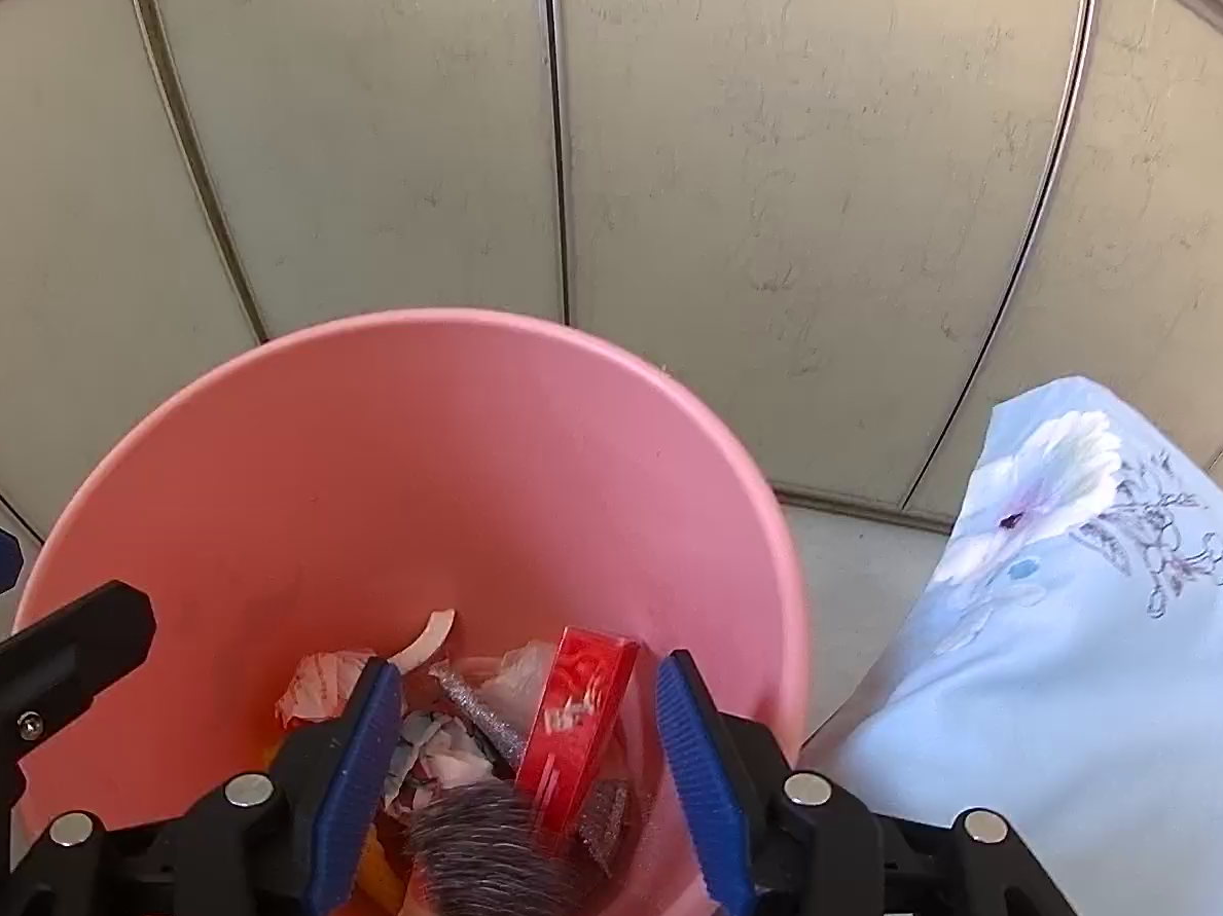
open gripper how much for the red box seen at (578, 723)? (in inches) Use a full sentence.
The true width of the red box seen at (578, 723) is 1.2 in.
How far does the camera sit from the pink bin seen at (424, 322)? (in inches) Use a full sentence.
The z-distance from the camera to the pink bin seen at (424, 322) is 8.4 in.
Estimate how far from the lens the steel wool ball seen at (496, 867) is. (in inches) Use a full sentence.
The distance between the lens and the steel wool ball seen at (496, 867) is 8.1 in.
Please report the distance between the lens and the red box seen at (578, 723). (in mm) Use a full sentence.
The z-distance from the camera to the red box seen at (578, 723) is 226 mm.
